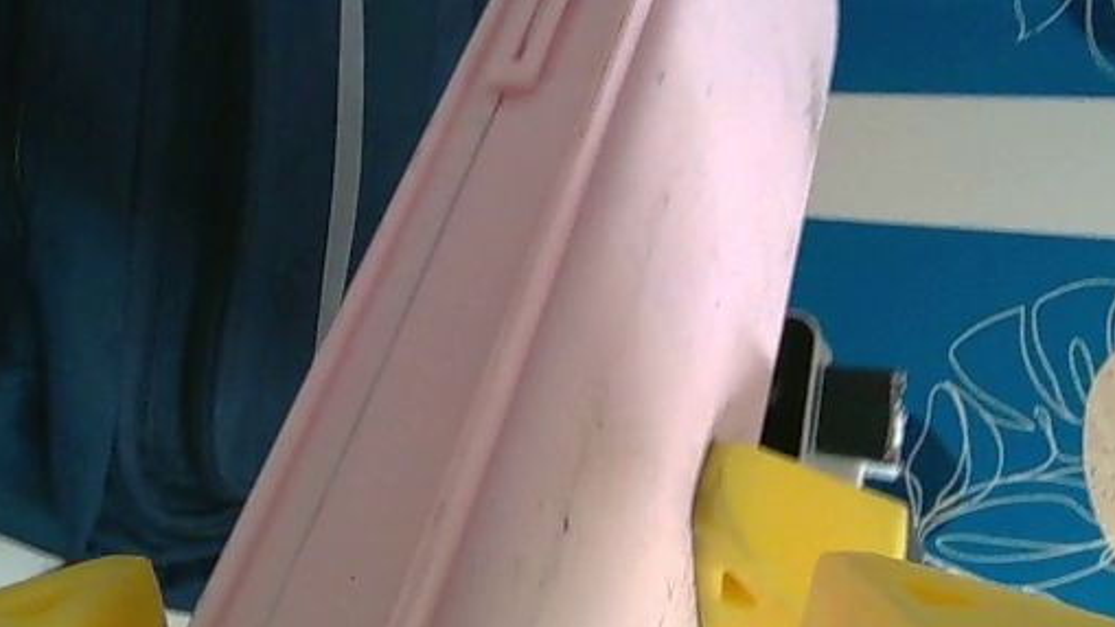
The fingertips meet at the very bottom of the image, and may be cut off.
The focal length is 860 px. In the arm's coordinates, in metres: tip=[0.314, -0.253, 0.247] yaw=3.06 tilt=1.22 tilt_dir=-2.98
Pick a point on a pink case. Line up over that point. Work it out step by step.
Pink case: at (447, 617)
Going straight down, the gripper lands at: (484, 597)
Gap right in the picture ~ -0.020 m
Gap up in the picture ~ 0.011 m (as if seen from straight overhead; perspective puts the point's pixel below the landing spot)
Picture right, in the arm's axes = (cos(yaw), sin(yaw)) = (cos(3.06), sin(3.06)) = (-0.997, 0.082)
Picture up, in the arm's axes = (-sin(yaw), cos(yaw)) = (-0.082, -0.997)
Move = gap right * picture right + gap up * picture up = -0.020 * (-0.997, 0.082) + 0.011 * (-0.082, -0.997) = (0.019, -0.013) m
Target = tip + move = (0.314, -0.253) + (0.019, -0.013) = (0.333, -0.266) m
Distance to move = sqrt(0.019**2 + (-0.013)**2) = 0.023 m
Lined up already (within 0.02 m)? 0.023 >= 0.02, so no
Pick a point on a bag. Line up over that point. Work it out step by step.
Bag: at (121, 20)
Going straight down, the gripper lands at: (484, 597)
Gap right in the picture ~ 0.106 m (as if seen from straight overhead; perspective puts the point's pixel left of the landing spot)
Gap up in the picture ~ 0.074 m
Picture right, in the arm's axes = (cos(yaw), sin(yaw)) = (cos(3.06), sin(3.06)) = (-0.997, 0.082)
Picture up, in the arm's axes = (-sin(yaw), cos(yaw)) = (-0.082, -0.997)
Move = gap right * picture right + gap up * picture up = 0.106 * (-0.997, 0.082) + 0.074 * (-0.082, -0.997) = (-0.112, -0.065) m
Target = tip + move = (0.314, -0.253) + (-0.112, -0.065) = (0.202, -0.318) m
Distance to move = sqrt((-0.112)**2 + (-0.065)**2) = 0.129 m
Lined up already (within 0.02 m)? 0.129 >= 0.02, so no
